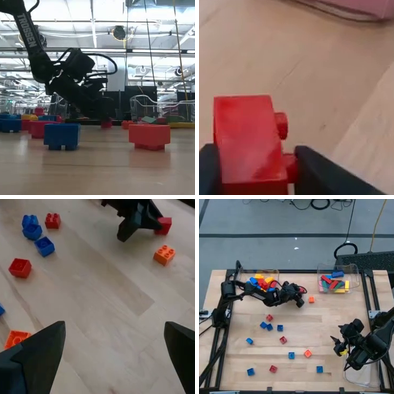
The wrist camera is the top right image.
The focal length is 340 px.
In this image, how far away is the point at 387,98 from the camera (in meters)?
0.159

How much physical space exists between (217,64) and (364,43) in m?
0.074

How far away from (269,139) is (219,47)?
0.084 metres

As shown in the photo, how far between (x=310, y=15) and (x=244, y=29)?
3.8 cm

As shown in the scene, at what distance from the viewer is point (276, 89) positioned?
0.157 m

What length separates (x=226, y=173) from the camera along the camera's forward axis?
0.311 ft

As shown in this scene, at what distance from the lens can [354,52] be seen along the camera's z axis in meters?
0.177

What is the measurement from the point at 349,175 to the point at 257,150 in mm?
29

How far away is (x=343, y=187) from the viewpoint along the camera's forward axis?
0.259 feet

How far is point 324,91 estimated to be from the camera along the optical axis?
15.9cm

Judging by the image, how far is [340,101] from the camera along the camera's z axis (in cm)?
15.6

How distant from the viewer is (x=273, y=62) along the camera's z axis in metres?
0.168

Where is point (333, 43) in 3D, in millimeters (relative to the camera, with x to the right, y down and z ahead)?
(18, -27, 180)

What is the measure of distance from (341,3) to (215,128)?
0.394ft

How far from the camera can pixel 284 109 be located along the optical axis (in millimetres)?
150

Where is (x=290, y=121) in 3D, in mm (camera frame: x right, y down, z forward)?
(-3, 10, 146)

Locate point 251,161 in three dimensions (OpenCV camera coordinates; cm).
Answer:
(-1.3, 1.9, 9.9)

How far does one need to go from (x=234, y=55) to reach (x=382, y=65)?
71mm

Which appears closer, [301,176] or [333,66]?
[301,176]
